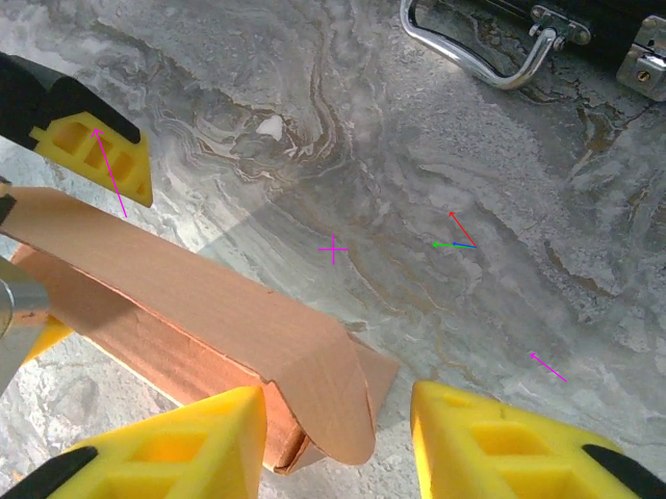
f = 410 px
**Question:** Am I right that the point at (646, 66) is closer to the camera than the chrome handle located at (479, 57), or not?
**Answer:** Yes.

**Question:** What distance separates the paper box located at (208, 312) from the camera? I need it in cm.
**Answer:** 11.0 centimetres.

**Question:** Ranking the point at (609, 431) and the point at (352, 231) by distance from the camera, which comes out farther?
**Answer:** The point at (352, 231).

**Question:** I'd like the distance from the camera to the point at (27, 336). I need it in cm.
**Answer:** 14.3 centimetres.

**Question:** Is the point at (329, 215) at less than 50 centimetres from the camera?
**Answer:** Yes.

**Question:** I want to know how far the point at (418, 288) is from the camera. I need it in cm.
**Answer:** 21.9 centimetres.

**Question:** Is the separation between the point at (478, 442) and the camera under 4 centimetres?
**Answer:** No.

